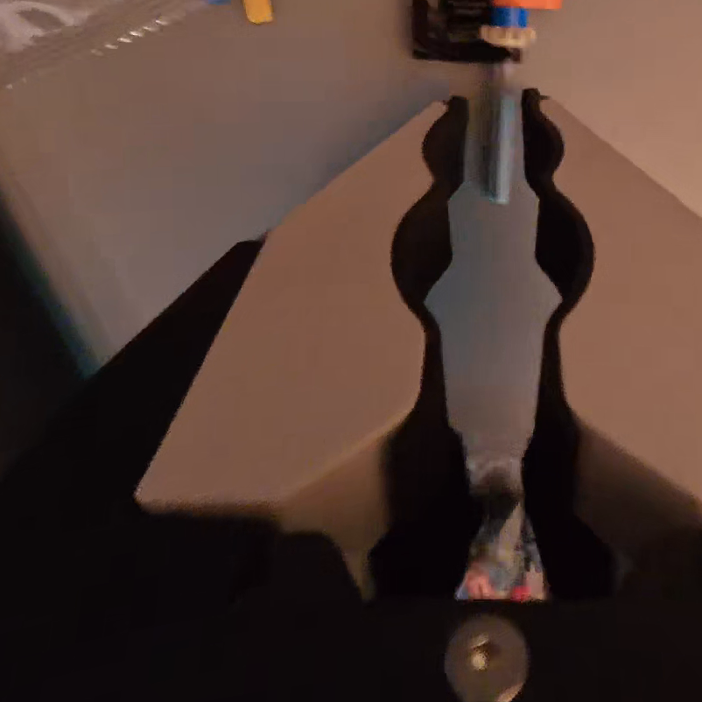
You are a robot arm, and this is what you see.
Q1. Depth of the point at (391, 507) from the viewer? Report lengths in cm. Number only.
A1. 7.9

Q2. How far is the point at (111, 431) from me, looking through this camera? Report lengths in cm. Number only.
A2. 7.9

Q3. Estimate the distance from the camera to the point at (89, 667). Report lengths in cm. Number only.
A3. 6.5

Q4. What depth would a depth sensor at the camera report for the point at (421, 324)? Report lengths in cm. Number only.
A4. 8.3

